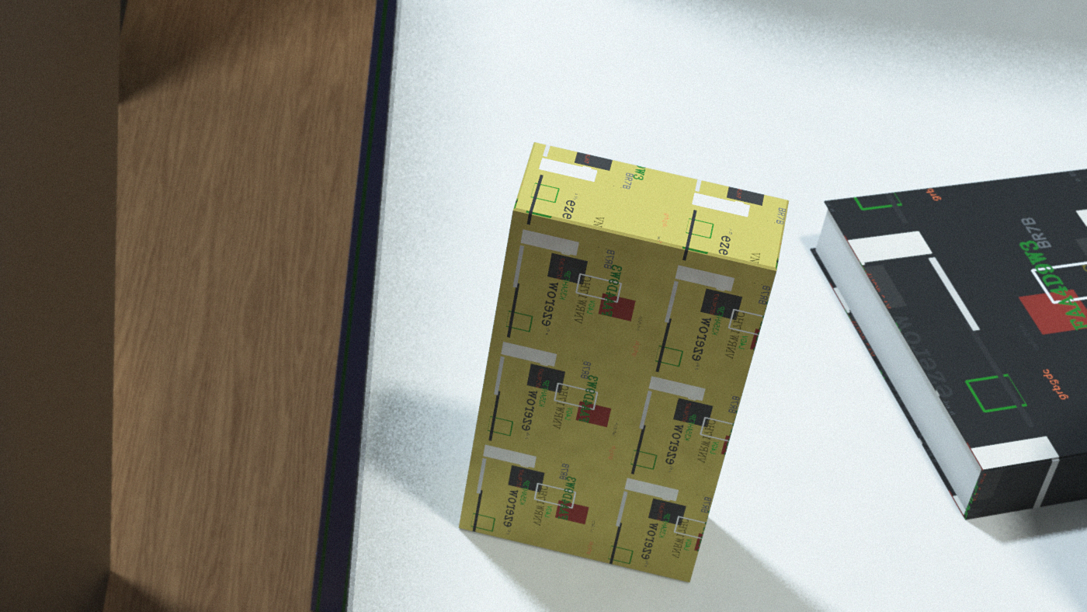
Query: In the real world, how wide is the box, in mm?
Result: 95
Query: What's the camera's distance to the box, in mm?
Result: 877
